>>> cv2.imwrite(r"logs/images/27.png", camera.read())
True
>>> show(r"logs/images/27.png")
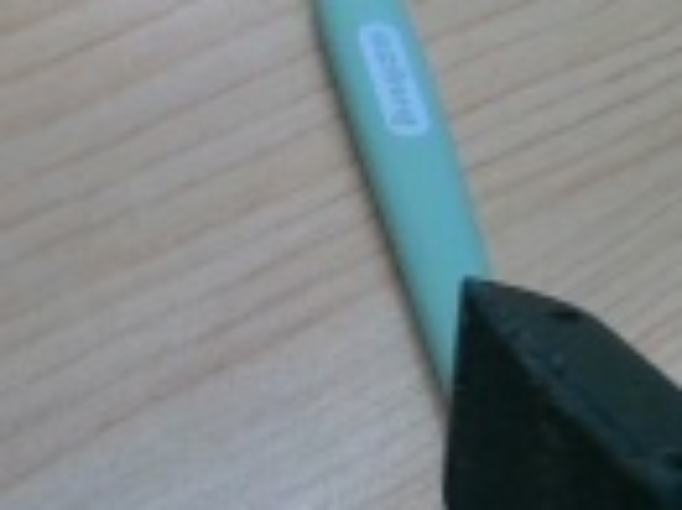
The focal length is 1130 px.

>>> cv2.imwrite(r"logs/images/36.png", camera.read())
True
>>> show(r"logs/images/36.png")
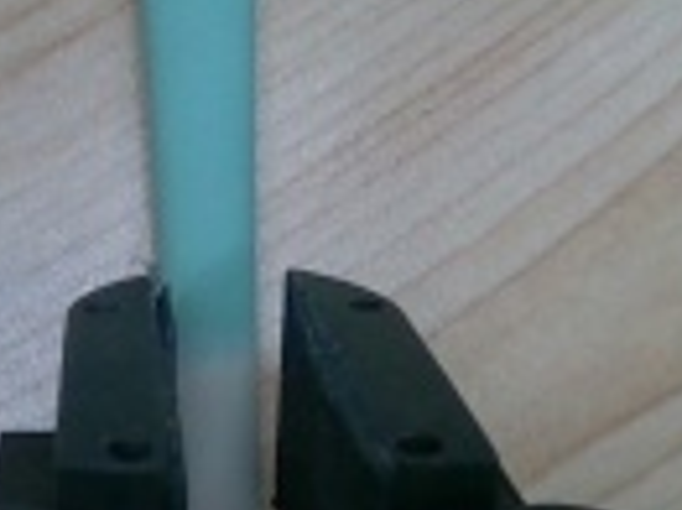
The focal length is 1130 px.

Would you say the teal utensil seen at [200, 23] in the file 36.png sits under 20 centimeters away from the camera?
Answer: Yes
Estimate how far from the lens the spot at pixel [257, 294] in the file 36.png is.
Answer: Its depth is about 10.7 centimeters.
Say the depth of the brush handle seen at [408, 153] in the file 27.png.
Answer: The depth is 18.1 centimeters.
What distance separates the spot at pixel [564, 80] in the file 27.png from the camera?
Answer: The spot at pixel [564, 80] in the file 27.png sits about 20.5 centimeters away.
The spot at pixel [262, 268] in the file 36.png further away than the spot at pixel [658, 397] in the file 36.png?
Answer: No
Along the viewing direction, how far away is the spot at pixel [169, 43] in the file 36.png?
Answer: Its depth is about 11.6 centimeters.
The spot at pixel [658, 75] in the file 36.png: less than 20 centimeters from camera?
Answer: Yes
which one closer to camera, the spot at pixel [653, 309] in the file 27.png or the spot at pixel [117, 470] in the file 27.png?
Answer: Going with the spot at pixel [117, 470] in the file 27.png.
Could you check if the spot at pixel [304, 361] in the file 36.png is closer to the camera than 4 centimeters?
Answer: No
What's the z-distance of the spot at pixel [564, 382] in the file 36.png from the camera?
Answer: Somewhere near 12.4 centimeters.
